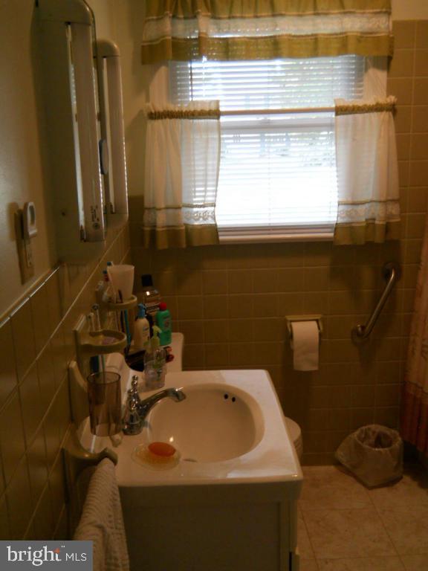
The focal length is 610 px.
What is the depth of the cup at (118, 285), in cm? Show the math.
Opposite edges: (122, 264), (122, 301)
Actual size ≈ 10.1 cm
Apparent size = 301 − 264 = 37 px
Distance = focal length × actual size / apparent size = 610 × 10.1 / 37 = 166.5 cm
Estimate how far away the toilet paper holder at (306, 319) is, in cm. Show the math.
Opposite edges: (286, 327), (323, 325)
Actual size ≈ 15.9 cm
Apparent size = √((323 − 286)² + (327 − 325)²) = 37 px
Distance = focal length × actual size / apparent size = 610 × 15.9 / 37 = 262.1 cm
